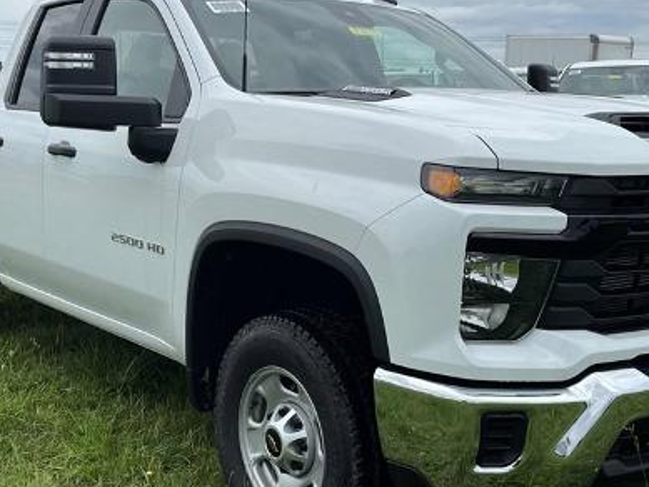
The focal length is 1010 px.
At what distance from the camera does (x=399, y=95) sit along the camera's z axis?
10.9 feet

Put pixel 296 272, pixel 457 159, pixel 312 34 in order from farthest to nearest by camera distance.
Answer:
pixel 312 34
pixel 296 272
pixel 457 159

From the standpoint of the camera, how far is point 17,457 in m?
4.02

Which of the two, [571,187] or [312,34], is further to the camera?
[312,34]

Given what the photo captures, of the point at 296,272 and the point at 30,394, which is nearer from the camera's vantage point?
the point at 296,272

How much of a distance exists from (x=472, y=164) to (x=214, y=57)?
1.43 metres

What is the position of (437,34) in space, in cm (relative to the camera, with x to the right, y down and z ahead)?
(53, -98, 471)

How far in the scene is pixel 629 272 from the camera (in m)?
2.68

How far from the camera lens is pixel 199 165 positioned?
3.44 meters

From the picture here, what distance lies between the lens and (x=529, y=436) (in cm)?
257

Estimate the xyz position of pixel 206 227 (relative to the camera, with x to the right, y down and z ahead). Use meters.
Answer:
(-0.39, -0.05, 3.36)

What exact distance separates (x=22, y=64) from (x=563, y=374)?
11.1 ft

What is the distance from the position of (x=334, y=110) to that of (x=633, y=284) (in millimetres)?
986

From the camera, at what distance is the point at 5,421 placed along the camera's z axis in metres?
4.39

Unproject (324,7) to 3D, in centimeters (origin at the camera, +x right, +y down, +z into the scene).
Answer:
(0, -100, 430)

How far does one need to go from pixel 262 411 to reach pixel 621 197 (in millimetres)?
1383

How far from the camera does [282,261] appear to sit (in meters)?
3.30

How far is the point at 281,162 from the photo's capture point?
311 centimetres

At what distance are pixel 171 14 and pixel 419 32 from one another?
1201 millimetres

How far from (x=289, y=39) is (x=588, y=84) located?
11864mm

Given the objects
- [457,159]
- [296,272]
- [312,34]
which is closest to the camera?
[457,159]

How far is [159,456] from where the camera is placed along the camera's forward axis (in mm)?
4046
